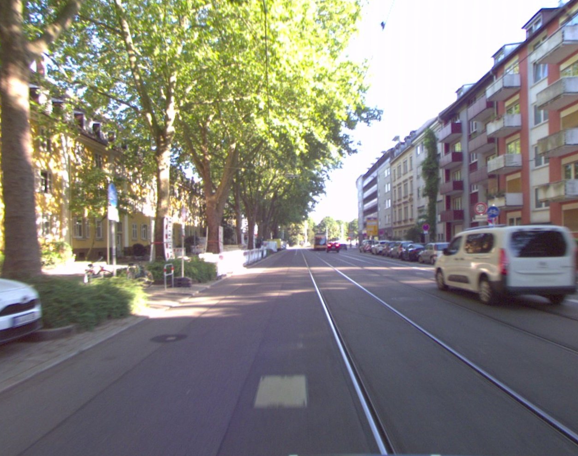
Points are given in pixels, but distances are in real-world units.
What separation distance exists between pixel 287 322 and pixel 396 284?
7923mm

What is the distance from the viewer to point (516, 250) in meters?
8.28

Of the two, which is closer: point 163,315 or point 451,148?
point 163,315

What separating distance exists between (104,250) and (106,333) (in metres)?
31.2

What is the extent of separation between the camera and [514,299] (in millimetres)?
8130

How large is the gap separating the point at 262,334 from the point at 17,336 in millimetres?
3743

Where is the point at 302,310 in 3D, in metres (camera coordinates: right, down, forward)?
(0.33, 1.97, 9.83)

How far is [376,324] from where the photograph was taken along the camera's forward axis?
820 cm

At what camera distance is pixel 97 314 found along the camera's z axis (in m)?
8.24

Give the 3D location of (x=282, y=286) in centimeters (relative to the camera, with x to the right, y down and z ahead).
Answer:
(-21, 220, 1550)

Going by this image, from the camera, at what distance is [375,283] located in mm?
15872

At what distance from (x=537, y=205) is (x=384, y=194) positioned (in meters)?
49.0

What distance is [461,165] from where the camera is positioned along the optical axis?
4133cm

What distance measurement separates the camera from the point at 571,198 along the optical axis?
883 inches

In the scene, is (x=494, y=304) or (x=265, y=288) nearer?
(x=494, y=304)

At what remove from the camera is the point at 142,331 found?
8545mm

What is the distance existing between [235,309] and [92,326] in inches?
142

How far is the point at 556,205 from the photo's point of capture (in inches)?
997

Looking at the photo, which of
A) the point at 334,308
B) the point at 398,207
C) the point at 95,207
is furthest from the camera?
the point at 398,207

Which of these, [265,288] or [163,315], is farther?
[265,288]

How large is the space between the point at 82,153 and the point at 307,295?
28043mm

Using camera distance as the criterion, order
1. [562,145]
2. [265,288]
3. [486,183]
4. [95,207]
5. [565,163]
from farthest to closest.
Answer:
[486,183] → [95,207] → [565,163] → [562,145] → [265,288]

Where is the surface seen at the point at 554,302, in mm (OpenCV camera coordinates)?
(5096, 1435, 7933)
